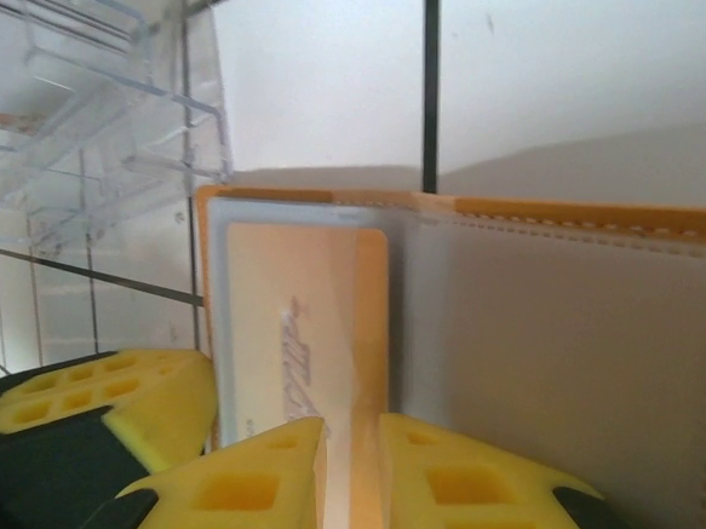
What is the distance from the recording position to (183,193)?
0.172 m

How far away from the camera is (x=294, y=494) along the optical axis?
6.3 cm

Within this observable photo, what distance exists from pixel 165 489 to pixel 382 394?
1.85 inches

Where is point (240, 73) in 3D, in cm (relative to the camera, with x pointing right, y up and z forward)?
(-3.4, 5.8, 14.5)

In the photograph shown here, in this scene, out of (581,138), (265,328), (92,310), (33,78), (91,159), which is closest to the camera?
(581,138)

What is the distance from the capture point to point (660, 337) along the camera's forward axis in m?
0.063

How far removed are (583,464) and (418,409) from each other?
0.104ft

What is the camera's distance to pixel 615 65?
0.080 m

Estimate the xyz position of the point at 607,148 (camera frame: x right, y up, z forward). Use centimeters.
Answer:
(4.3, 2.0, 8.2)

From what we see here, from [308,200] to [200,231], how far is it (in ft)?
0.150

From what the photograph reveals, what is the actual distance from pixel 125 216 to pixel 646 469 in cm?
20.3

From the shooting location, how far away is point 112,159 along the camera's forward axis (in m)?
0.206

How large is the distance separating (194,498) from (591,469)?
2.20 inches

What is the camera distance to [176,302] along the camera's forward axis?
0.607ft

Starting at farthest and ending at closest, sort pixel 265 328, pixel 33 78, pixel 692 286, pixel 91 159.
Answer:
pixel 91 159 → pixel 33 78 → pixel 265 328 → pixel 692 286

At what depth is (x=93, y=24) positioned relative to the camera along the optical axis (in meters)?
0.128

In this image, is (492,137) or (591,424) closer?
(591,424)

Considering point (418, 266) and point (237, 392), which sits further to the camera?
point (237, 392)

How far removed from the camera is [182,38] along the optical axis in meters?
0.162

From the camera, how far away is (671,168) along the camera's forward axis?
0.251 feet

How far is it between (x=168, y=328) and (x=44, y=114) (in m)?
0.092

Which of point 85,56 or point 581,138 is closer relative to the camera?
point 581,138

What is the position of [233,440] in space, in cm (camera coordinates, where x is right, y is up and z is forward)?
(-3.7, -5.4, 14.6)
